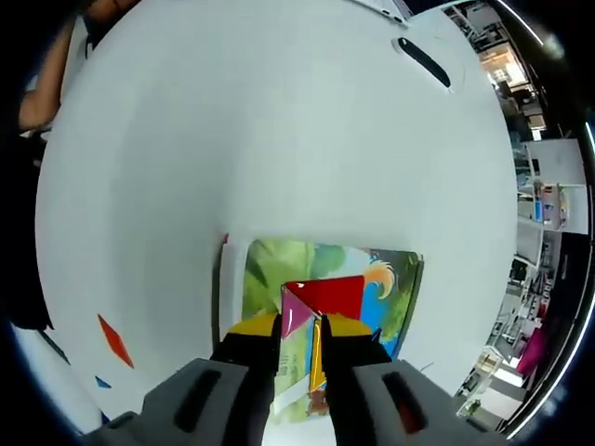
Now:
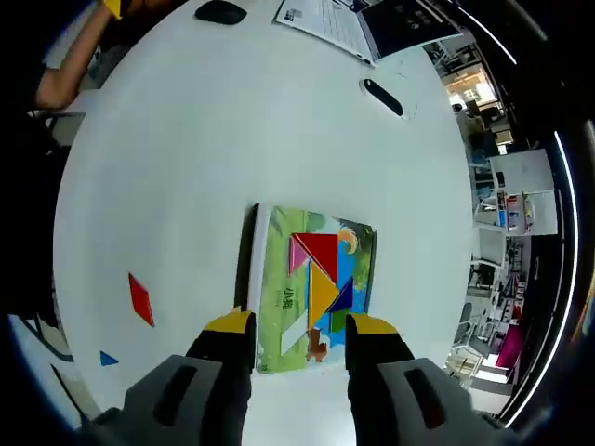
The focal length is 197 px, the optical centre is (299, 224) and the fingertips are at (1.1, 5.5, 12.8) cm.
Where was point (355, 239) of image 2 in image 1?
[392, 276]
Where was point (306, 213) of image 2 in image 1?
[311, 246]
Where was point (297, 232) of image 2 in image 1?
[294, 280]
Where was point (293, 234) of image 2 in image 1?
[287, 284]
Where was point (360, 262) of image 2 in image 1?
[394, 307]
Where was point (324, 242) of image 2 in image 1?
[342, 289]
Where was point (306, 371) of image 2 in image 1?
[306, 422]
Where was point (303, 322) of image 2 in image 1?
[303, 386]
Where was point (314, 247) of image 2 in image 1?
[324, 299]
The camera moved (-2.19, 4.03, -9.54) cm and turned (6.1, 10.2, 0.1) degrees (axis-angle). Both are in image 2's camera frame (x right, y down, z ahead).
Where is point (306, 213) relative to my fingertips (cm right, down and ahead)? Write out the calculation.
In image 1: (311, 246)
Lens distortion: small
Without the rotation = (311, 246) rotated by (-6.1, -10.2, -0.1) degrees = (276, 268)
Disparity in y = 268 - 213 = 55 px
Pixels from centre = 268 - 224 = 44 px
Depth = (focal length * move down - pixels from centre * move ahead) / disparity = (197 * 4.03 - 44 * (-9.54)) / 55 = (793.91 - (-419.76)) / 55 = 1213.67 / 55 = 22.1 cm
Right of the camera = (x - centre x) * depth / focal length = (306 - 299) * 22.1 / 197 = 0.8 cm
Down from the camera = (y - centre y) * depth / focal length = (213 - 224) * 22.1 / 197 = -1.2 cm
From the fingertips = (right, down, depth) - fingertips = (0.8, -1.2, 22.1) - (1.1, 5.5, 12.8) = (-0.3, -6.7, 9.3) cm
Between the fingers? no
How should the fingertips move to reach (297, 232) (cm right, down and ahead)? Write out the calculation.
In image 1: (294, 280)
Lens distortion: small
Without the rotation = (294, 280) rotated by (-6.1, -10.2, -0.1) degrees = (258, 305)
Disparity in y = 305 - 232 = 73 px
Pixels from centre = 305 - 224 = 81 px
Depth = (focal length * move down - pixels from centre * move ahead) / disparity = (197 * 4.03 - 81 * (-9.54)) / 73 = (793.91 - (-772.74)) / 73 = 1566.65 / 73 = 21.5 cm
Right of the camera = (x - centre x) * depth / focal length = (297 - 299) * 21.5 / 197 = -0.2 cm
Down from the camera = (y - centre y) * depth / focal length = (232 - 224) * 21.5 / 197 = 0.9 cm
From the fingertips = (right, down, depth) - fingertips = (-0.2, 0.9, 21.5) - (1.1, 5.5, 12.8) = (-1.3, -4.6, 8.7) cm
Between the fingers? no
